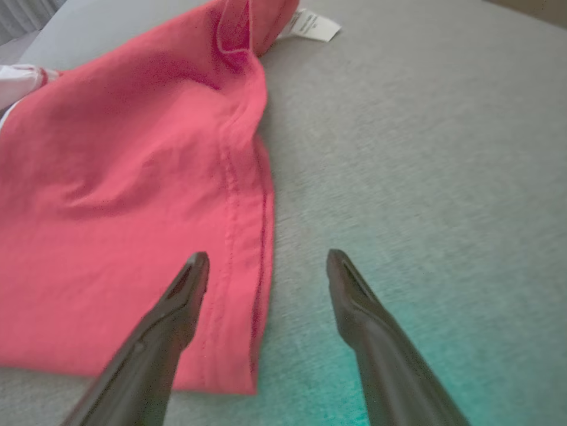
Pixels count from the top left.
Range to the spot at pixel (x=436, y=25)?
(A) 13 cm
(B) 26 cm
B
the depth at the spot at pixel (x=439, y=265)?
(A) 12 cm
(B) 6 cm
A
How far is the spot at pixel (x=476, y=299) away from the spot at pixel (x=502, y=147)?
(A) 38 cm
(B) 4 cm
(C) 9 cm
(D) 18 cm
C
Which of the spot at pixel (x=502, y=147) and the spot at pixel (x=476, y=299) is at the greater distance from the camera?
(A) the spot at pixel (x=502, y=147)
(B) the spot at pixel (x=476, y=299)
A
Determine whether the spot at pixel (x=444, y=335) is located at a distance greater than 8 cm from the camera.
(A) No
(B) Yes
B
